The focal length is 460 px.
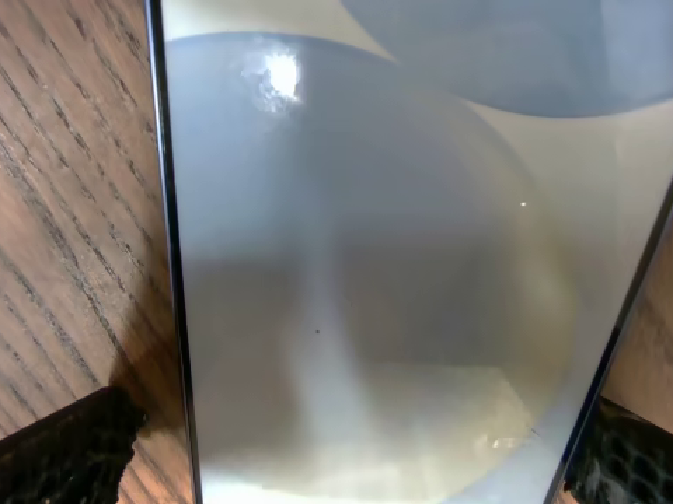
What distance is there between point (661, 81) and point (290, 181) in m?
0.060

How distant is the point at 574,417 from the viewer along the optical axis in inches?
3.73

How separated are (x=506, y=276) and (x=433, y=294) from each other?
13 millimetres

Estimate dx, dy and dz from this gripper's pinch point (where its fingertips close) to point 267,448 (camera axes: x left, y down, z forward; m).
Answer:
(0.018, 0.010, 0.006)

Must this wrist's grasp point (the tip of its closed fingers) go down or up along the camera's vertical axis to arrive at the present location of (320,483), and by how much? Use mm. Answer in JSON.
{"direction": "down", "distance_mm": 20}

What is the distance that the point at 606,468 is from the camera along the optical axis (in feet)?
0.264

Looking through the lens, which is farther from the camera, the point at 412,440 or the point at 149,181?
the point at 412,440

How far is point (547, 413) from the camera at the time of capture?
9.4 cm

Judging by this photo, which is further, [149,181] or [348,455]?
[348,455]

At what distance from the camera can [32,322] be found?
0.092 m

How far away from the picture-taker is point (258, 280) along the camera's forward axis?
84mm

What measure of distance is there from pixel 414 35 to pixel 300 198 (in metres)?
0.031

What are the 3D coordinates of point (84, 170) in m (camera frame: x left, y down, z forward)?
(0.042, -0.014, 0.078)

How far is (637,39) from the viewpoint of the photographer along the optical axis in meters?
0.066

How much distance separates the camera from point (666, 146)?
0.072 meters

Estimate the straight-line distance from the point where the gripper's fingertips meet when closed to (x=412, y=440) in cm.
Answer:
1.6

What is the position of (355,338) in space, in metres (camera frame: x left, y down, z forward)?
(-0.004, 0.017, 0.088)

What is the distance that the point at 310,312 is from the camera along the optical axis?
0.282 ft

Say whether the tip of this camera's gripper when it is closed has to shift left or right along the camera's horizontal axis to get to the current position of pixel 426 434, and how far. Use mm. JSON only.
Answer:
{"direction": "right", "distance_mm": 17}

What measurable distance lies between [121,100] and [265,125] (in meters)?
0.023

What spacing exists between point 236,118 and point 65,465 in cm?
6.4

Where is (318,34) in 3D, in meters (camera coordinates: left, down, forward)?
(0.003, -0.032, 0.067)

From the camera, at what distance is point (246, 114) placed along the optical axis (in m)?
0.071
